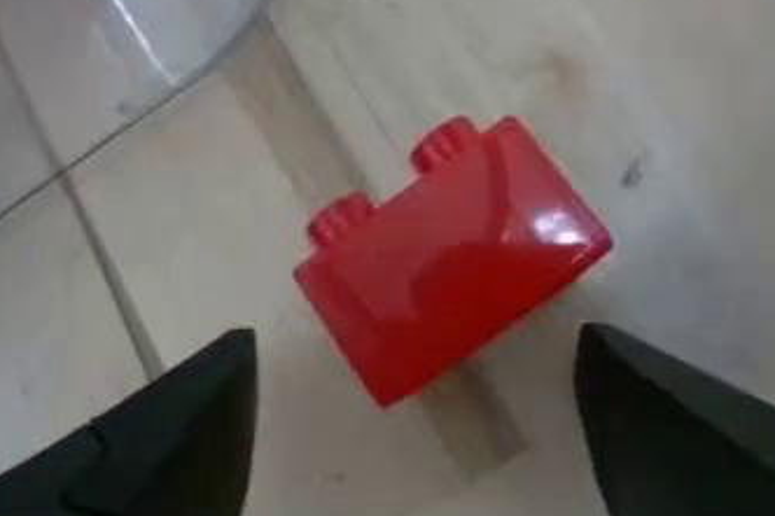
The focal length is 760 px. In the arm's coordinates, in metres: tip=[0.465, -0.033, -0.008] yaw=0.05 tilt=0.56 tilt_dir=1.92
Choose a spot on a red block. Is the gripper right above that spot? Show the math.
Red block: pixel (433, 265)
Where the gripper would land: (424, 356)
Error right in the image ≈ 0.003 m
Error up in the image ≈ 0.010 m
Image right, in the arm's axes = (cos(yaw), sin(yaw)) = (cos(0.05), sin(0.05)) = (0.999, 0.050)
Image up, in the arm's axes = (-sin(yaw), cos(yaw)) = (-0.050, 0.999)
Move = error right × image right + error up × image up = 0.003 × (0.999, 0.050) + 0.010 × (-0.050, 0.999) = (0.002, 0.010) m
Goal = tip + move = (0.465, -0.033) + (0.002, 0.010) = (0.467, -0.023) m
Length of the move = √(0.002² + 0.010²) = 0.010 m
Lined up (within 0.02 m)? 0.010 < 0.02, so yes
